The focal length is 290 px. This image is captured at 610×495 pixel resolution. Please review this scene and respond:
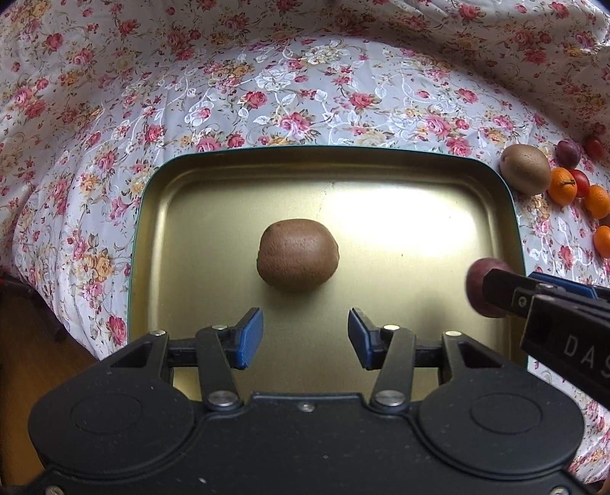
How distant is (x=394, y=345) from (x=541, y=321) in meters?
0.057

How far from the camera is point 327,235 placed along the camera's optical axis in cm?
19.4

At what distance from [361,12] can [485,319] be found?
38.4cm

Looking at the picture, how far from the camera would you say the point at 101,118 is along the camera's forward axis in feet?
0.912

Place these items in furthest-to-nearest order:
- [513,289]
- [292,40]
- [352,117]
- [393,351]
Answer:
[292,40] > [352,117] > [513,289] > [393,351]

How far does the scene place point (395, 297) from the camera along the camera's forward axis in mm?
214

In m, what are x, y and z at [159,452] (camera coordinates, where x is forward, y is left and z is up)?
(0.039, 0.029, -0.040)

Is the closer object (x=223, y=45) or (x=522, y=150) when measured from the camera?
(x=522, y=150)

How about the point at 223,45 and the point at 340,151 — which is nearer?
the point at 340,151

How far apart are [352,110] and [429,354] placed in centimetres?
24.1

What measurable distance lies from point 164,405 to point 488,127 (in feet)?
1.154

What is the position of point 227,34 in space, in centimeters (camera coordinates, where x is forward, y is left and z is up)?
(30.8, 11.4, 30.4)

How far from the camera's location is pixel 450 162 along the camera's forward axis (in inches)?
8.42

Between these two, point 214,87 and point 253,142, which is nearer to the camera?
point 253,142

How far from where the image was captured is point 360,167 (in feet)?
0.761

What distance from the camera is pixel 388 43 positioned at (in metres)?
0.285

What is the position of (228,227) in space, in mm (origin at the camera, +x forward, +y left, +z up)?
(229, 66, 17)

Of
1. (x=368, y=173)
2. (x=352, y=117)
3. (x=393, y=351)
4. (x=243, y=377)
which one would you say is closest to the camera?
(x=393, y=351)

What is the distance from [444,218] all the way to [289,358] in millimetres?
173

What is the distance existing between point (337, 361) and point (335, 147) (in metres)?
0.163

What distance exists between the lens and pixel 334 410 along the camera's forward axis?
0.057m

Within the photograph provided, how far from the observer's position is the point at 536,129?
0.832ft

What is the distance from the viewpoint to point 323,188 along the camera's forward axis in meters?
0.235
